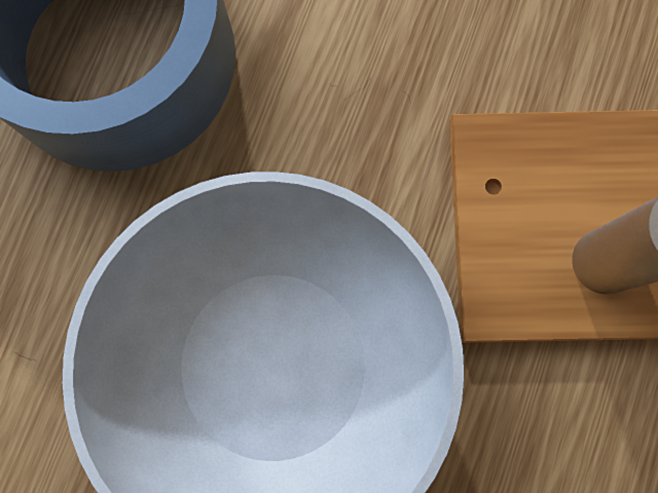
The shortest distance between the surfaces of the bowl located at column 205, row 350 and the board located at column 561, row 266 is 1.8 cm.
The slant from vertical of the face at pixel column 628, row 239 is 0°.
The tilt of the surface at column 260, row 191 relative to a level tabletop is 80°.
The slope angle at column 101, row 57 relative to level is 0°.
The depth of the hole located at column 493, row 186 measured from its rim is 0.4 cm.
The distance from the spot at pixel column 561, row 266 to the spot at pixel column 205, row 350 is 14.1 cm.
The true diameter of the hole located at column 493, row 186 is 0.7 cm.
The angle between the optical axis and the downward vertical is 10°.
